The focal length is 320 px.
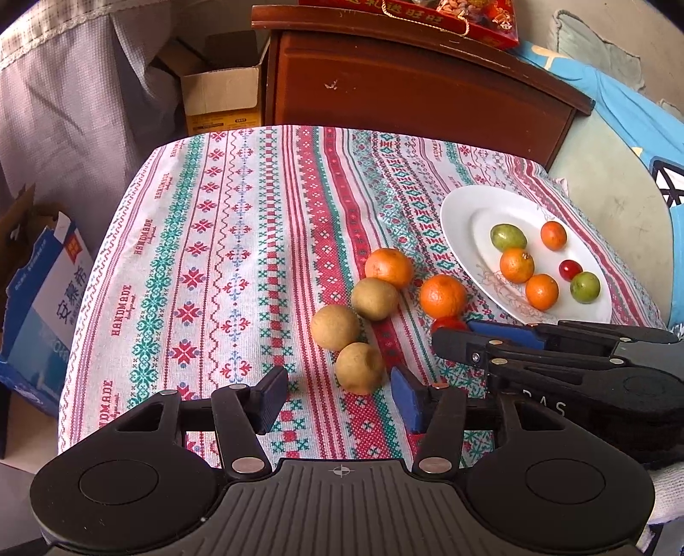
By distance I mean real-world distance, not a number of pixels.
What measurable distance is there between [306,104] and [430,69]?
15.7 centimetres

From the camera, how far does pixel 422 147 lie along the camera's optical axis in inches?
14.29

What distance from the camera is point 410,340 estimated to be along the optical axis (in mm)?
202

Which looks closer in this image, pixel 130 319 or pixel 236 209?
pixel 130 319

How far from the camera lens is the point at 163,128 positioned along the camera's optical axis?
397 mm

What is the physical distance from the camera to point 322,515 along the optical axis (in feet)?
0.15

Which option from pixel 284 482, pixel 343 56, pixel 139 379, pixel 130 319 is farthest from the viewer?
pixel 343 56

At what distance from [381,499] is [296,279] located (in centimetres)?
18.0

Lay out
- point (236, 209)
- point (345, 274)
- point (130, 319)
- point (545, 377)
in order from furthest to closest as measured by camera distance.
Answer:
point (236, 209)
point (345, 274)
point (130, 319)
point (545, 377)

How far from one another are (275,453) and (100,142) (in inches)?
18.42

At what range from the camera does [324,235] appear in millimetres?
245

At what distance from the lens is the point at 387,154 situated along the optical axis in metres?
0.35

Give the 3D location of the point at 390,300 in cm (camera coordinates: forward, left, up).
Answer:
(19.3, -2.8, -0.3)

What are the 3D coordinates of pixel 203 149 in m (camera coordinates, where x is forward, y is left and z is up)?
(0.300, 0.153, 0.161)

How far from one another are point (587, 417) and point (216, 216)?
27.5 cm

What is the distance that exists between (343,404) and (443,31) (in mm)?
377

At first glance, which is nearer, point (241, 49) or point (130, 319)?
point (130, 319)

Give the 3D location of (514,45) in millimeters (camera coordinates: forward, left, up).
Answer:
(396, -322, 472)

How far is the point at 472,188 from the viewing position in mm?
313

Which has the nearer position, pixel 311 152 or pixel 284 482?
pixel 284 482

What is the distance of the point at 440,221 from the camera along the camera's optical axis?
0.26 metres

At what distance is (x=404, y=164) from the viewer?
1.104 ft

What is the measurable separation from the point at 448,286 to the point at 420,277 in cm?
3.7
